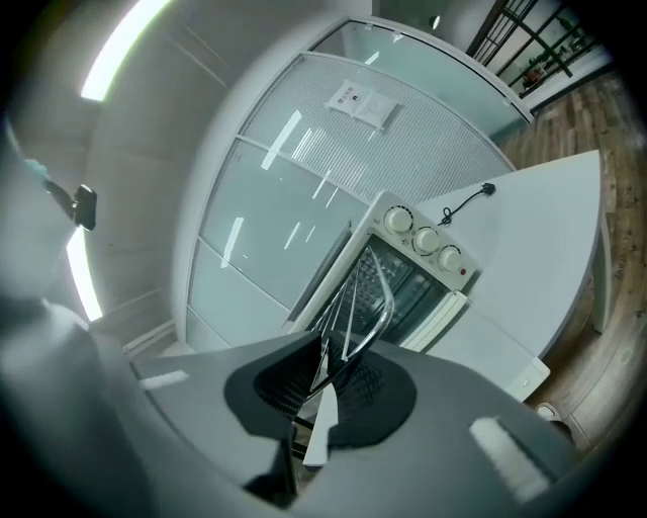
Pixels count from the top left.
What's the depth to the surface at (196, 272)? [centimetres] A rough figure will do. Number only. 147
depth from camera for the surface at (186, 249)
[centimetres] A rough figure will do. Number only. 143
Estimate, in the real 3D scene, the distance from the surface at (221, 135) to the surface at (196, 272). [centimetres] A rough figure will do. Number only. 152
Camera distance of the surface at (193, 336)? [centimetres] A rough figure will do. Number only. 181
